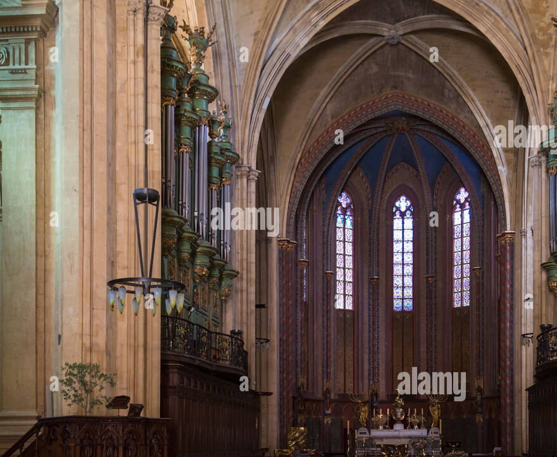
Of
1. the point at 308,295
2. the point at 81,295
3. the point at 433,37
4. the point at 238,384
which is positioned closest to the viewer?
the point at 81,295

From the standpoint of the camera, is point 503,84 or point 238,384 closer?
point 238,384

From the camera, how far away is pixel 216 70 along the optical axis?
28066 millimetres

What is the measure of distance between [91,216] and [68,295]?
1266 mm

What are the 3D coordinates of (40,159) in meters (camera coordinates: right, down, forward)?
(-3.71, -1.07, 16.24)

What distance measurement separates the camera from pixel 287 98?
35.5 metres

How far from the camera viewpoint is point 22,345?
15796 mm

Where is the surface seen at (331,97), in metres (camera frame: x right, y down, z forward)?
(1.82, -4.46, 35.99)

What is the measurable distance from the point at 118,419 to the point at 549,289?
1494 cm

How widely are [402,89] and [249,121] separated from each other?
352 inches

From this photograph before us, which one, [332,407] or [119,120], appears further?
[332,407]

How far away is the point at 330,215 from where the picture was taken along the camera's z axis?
42.6 metres

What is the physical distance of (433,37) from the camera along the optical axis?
110 feet

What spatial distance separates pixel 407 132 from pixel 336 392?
10.7 meters

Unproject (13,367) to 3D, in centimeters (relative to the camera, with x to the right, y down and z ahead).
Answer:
(-401, 210, 1574)

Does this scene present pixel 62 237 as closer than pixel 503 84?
Yes

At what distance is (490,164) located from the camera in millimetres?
35893

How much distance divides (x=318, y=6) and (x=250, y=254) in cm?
726

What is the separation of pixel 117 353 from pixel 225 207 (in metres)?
11.4

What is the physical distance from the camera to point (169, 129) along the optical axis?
20.3 m

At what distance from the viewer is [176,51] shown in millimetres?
20879

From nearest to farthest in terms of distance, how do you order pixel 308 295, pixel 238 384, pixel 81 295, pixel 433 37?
pixel 81 295, pixel 238 384, pixel 433 37, pixel 308 295

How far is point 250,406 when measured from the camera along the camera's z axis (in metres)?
28.0
